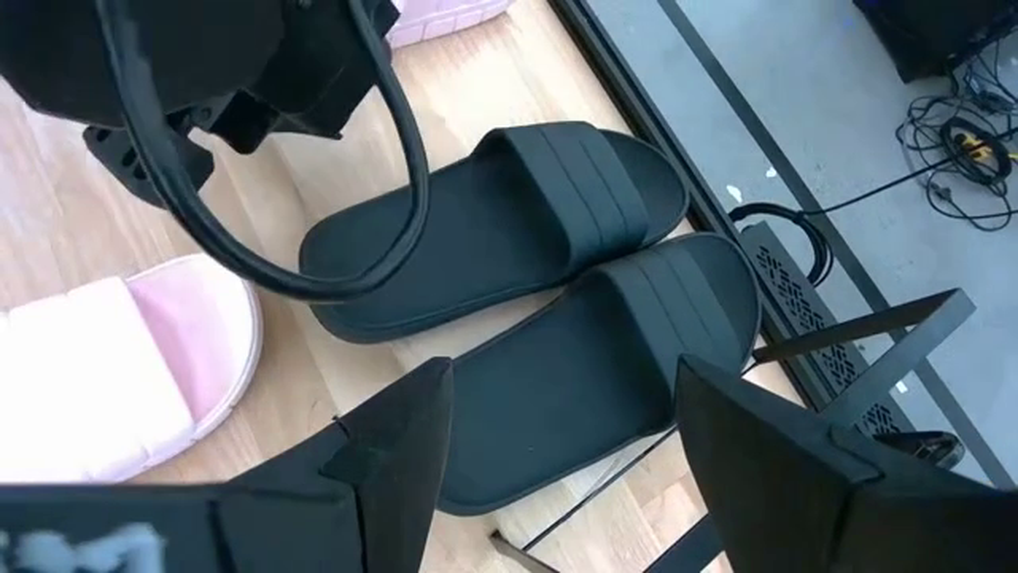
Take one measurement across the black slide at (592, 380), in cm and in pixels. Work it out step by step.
True span ≈ 8.5 cm
Edge pixels: (555, 301), (623, 445)
Span in the image = sqrt((623 - 555)^2 + (445 - 301)^2) = 159 px
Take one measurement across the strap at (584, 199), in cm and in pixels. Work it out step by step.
True span ≈ 9.0 cm
Edge pixels: (526, 128), (627, 250)
Span in the image = sqrt((627 - 526)^2 + (250 - 128)^2) = 158 px
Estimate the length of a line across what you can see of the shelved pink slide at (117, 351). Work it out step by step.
True span ≈ 9.8 cm
Edge pixels: (98, 280), (149, 466)
Span in the image = sqrt((149 - 98)^2 + (466 - 280)^2) = 193 px
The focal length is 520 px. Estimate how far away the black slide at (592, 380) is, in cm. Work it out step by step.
Distance = focal length * true span / span in the image = 520 * 8.5 / 159 = 27.8 cm
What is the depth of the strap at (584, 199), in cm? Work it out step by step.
Distance = focal length * true span / span in the image = 520 * 9.0 / 158 = 29.6 cm
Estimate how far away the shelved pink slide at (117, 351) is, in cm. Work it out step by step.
Distance = focal length * true span / span in the image = 520 * 9.8 / 193 = 26.4 cm
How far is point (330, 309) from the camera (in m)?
0.263
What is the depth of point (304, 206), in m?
0.348
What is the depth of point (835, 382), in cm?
37.7
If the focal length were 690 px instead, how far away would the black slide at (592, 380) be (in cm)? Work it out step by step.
Distance = focal length * true span / span in the image = 690 * 8.5 / 159 = 36.9 cm
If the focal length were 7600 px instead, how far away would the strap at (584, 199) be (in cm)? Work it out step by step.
Distance = focal length * true span / span in the image = 7600 * 9.0 / 158 = 432.9 cm
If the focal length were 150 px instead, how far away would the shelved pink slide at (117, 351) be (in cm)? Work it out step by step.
Distance = focal length * true span / span in the image = 150 * 9.8 / 193 = 7.6 cm
